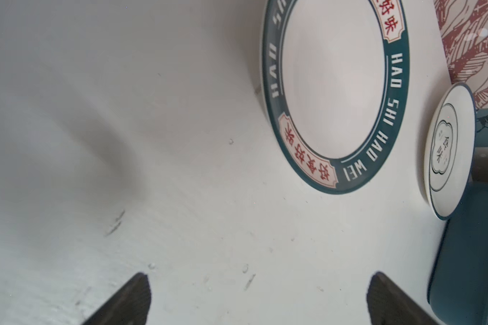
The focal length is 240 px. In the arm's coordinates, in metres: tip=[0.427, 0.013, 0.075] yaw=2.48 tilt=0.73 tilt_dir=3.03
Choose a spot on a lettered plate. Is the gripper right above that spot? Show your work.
Lettered plate: at (449, 147)
Going straight down, the gripper lands at: (191, 230)
Error right in the picture ≈ 0.397 m
Error up in the picture ≈ 0.020 m
Picture right, in the arm's axes = (cos(yaw), sin(yaw)) = (cos(2.48), sin(2.48)) = (-0.789, 0.614)
Picture up, in the arm's axes = (-sin(yaw), cos(yaw)) = (-0.614, -0.789)
Move = error right × picture right + error up × picture up = 0.397 × (-0.789, 0.614) + 0.020 × (-0.614, -0.789) = (-0.326, 0.228) m
Goal = tip + move = (0.427, 0.013) + (-0.326, 0.228) = (0.101, 0.241) m
Length of the move = √((-0.326)² + 0.228²) = 0.398 m
Lined up (within 0.02 m)? 0.398 ≥ 0.02, so no
